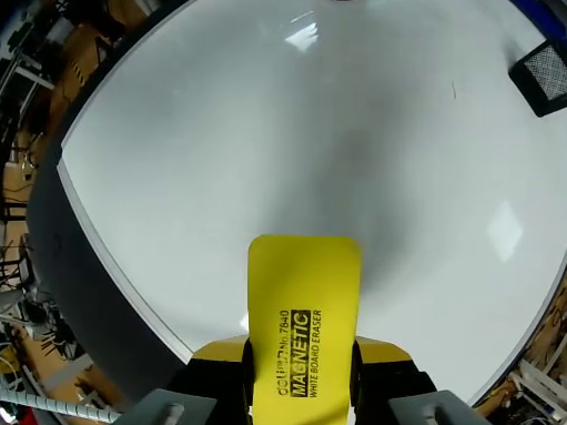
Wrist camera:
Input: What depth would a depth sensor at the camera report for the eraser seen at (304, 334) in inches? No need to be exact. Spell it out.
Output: Three inches
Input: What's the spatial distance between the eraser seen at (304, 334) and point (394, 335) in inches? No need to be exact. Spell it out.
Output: Four inches
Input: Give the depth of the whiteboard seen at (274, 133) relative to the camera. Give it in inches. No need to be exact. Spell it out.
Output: Seven inches
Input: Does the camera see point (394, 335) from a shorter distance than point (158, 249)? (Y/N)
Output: Y
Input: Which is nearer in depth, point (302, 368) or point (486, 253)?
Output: Point (302, 368)
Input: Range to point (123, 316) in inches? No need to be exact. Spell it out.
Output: Seven inches
